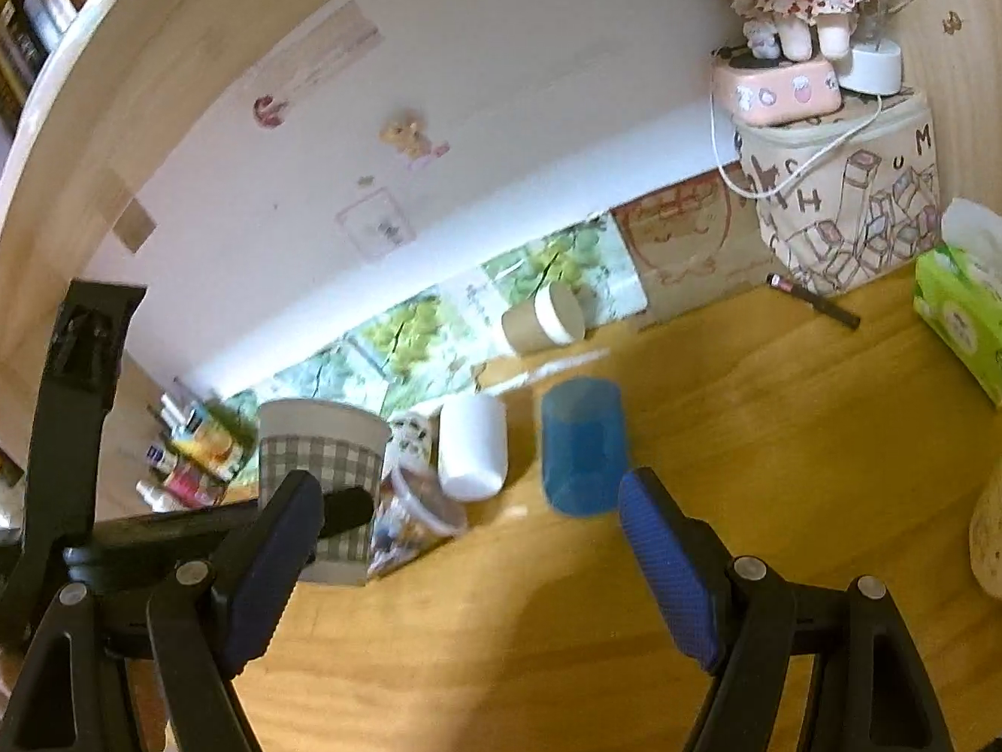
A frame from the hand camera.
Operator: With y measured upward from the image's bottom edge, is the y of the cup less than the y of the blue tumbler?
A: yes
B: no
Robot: B
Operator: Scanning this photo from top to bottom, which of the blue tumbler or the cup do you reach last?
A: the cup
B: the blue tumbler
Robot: B
